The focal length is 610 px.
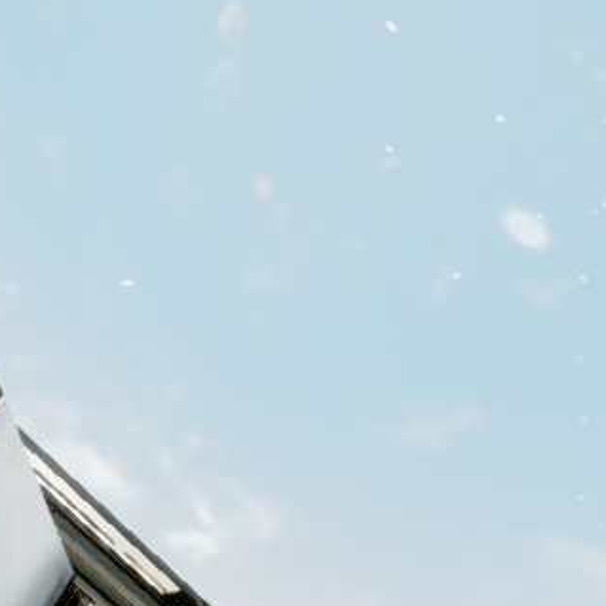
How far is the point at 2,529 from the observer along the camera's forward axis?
2.13 metres

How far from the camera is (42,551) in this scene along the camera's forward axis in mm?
2441

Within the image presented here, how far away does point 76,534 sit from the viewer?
349 centimetres

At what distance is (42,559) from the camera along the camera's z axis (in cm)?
245

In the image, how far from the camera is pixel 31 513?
2.30 m

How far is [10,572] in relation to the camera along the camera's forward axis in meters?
2.23
